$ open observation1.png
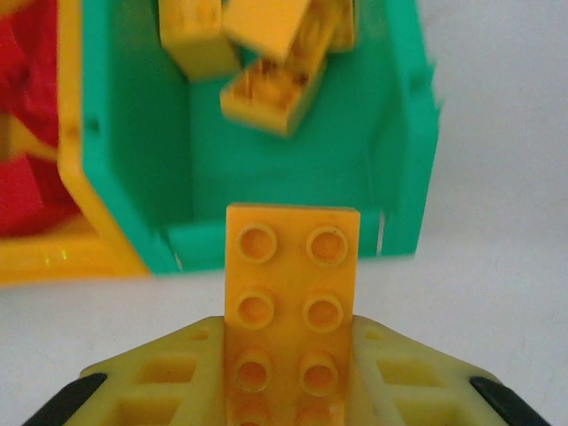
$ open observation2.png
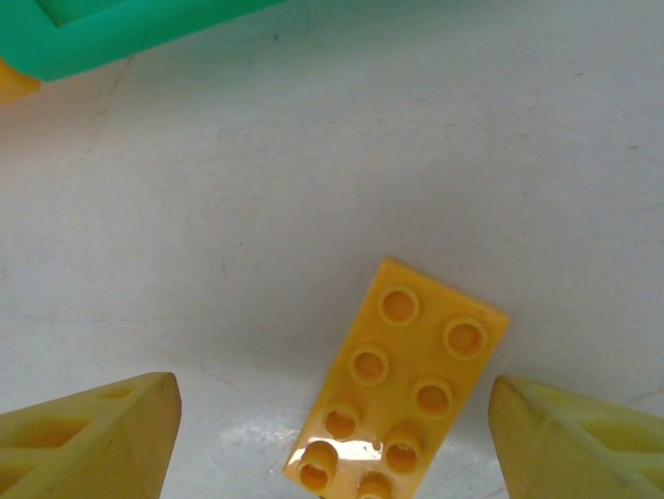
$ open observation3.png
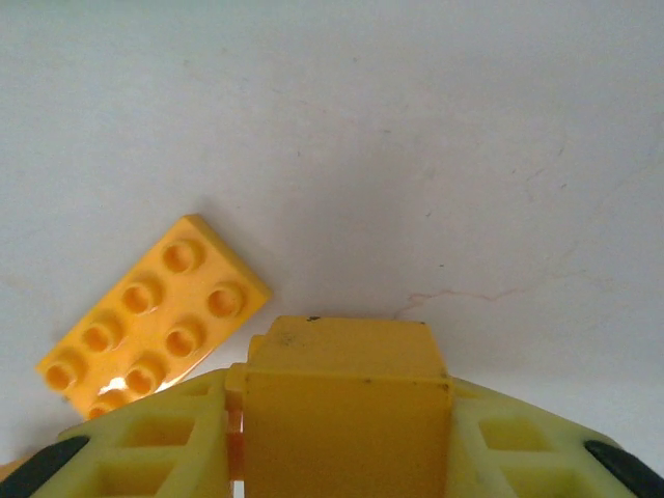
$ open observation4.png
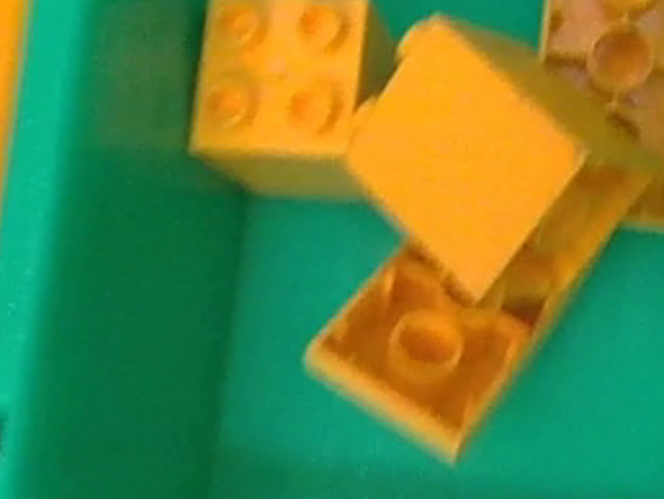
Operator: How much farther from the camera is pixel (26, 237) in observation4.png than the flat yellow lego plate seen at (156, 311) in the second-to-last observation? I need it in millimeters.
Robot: 49mm
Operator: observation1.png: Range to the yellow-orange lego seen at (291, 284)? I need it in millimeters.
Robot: approx. 82mm
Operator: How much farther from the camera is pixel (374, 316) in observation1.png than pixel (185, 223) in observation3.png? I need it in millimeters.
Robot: 70mm
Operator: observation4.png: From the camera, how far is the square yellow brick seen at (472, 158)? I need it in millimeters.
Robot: approx. 165mm
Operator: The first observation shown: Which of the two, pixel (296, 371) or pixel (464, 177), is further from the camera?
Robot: pixel (464, 177)
